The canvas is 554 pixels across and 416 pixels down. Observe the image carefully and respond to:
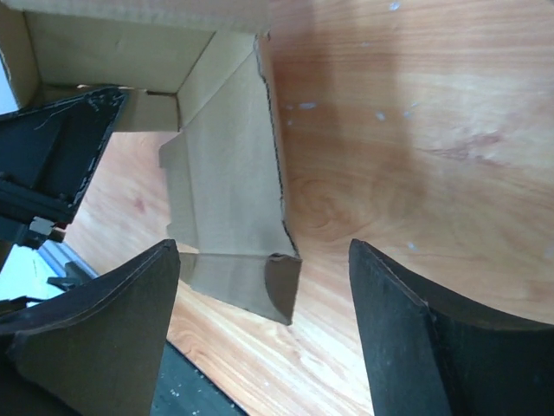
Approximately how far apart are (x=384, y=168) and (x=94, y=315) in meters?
0.120

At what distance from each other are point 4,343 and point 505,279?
14.2 cm

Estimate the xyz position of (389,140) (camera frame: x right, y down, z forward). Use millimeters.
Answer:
(45, -27, 150)

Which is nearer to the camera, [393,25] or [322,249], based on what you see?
[393,25]

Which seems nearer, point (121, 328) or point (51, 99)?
point (121, 328)

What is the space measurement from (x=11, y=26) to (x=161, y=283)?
118 mm

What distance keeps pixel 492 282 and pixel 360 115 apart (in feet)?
0.264

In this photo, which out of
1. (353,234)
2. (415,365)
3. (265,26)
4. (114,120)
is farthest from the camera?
(114,120)

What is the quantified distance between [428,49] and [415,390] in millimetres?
112

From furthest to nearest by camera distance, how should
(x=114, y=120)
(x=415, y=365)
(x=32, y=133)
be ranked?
(x=114, y=120), (x=32, y=133), (x=415, y=365)

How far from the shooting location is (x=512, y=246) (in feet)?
0.417

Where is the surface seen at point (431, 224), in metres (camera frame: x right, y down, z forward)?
(0.059, 0.006, 0.145)

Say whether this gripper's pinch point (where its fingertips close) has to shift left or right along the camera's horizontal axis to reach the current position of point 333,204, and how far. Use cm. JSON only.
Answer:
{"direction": "right", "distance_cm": 3.8}

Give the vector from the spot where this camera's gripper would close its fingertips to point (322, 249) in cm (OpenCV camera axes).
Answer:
(3.4, 0.3, 3.6)

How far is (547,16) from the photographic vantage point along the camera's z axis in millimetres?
110

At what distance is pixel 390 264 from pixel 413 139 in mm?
56

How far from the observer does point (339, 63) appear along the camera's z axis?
0.159 metres

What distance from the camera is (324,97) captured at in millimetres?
168

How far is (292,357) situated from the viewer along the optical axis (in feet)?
0.708

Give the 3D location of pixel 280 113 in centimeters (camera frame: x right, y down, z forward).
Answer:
(0.2, -4.7, 18.8)

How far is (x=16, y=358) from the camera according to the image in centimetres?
5.2

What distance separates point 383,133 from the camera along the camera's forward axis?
5.96 inches

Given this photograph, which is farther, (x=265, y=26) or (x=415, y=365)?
(x=265, y=26)

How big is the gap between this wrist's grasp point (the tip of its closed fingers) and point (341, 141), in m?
0.064

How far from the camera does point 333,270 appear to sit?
0.183 meters

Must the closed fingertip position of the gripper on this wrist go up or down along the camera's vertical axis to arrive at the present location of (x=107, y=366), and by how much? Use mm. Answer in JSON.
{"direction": "down", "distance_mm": 19}

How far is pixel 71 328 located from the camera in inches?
2.68
